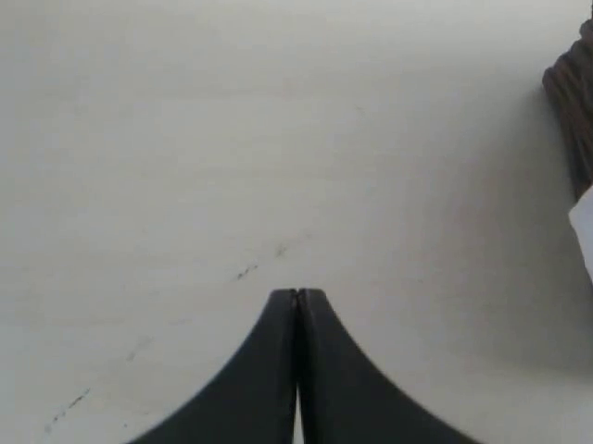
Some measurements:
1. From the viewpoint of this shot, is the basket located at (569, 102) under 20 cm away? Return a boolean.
false
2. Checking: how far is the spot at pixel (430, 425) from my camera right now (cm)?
I'd estimate 6.2 cm.
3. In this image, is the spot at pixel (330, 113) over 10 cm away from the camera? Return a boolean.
true
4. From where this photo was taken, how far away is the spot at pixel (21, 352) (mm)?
It's 270 mm away.
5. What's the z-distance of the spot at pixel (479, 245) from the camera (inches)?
Estimated at 11.9 in.
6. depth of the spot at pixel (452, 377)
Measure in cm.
About 26.4 cm from the camera.
